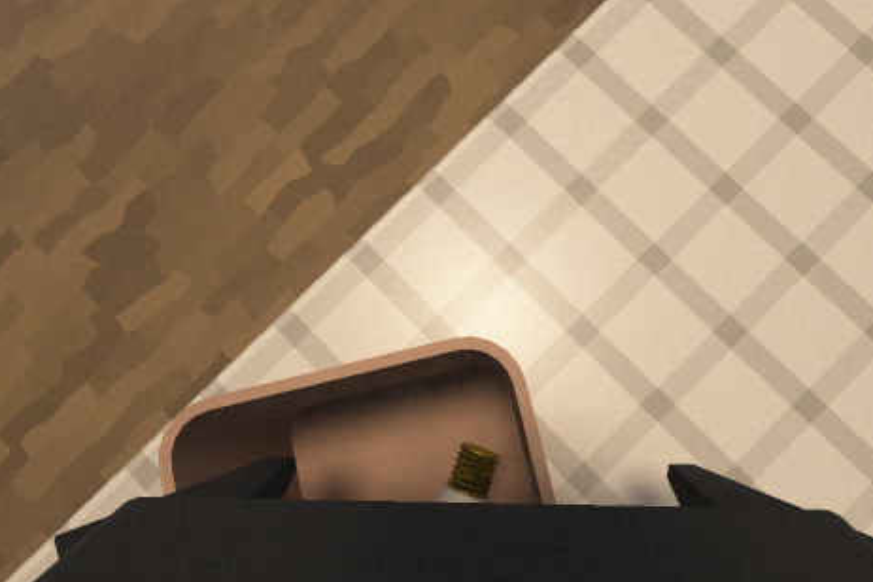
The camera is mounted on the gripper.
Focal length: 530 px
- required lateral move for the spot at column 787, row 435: right
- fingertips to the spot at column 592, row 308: 0.102 m
